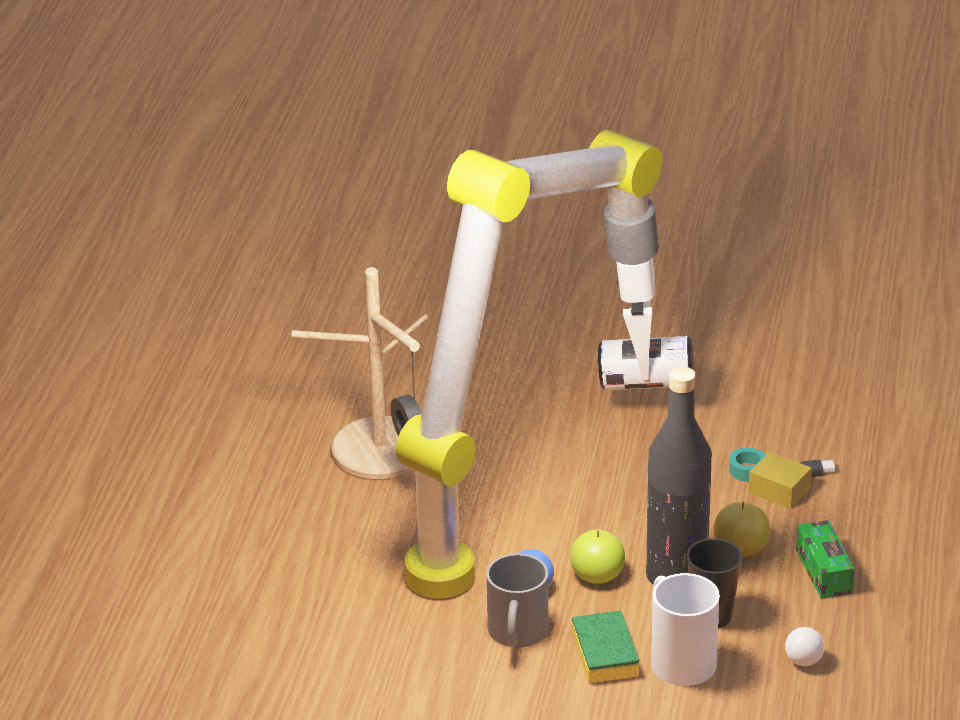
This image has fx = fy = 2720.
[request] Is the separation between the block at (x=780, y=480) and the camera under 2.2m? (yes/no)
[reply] no
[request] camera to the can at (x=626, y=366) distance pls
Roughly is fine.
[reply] 3.6m
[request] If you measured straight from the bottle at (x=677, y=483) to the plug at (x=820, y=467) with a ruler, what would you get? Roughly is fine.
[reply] 0.3m
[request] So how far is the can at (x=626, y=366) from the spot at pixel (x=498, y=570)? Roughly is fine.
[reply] 0.4m
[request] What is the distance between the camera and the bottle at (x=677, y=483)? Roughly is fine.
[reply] 3.2m
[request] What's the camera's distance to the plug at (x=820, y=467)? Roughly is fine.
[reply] 3.5m
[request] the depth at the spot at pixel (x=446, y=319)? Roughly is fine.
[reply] 3.2m
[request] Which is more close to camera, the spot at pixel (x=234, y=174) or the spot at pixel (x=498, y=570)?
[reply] the spot at pixel (x=498, y=570)
